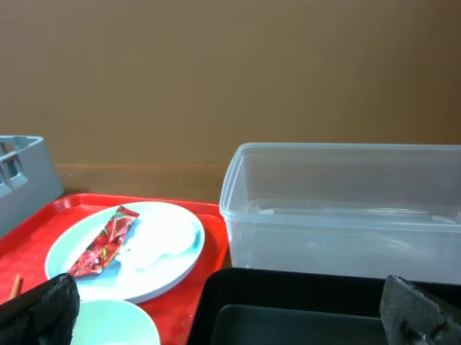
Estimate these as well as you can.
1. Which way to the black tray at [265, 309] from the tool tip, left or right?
right
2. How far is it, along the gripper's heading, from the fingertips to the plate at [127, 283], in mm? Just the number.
191
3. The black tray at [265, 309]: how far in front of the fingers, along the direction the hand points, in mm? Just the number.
153
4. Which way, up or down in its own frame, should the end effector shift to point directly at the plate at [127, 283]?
down
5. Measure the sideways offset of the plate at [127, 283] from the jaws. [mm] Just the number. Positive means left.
+112
